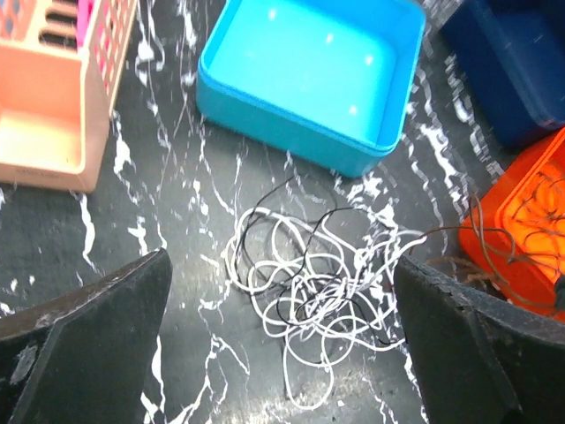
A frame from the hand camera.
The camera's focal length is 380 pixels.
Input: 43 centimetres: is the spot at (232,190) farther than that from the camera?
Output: No
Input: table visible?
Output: Yes
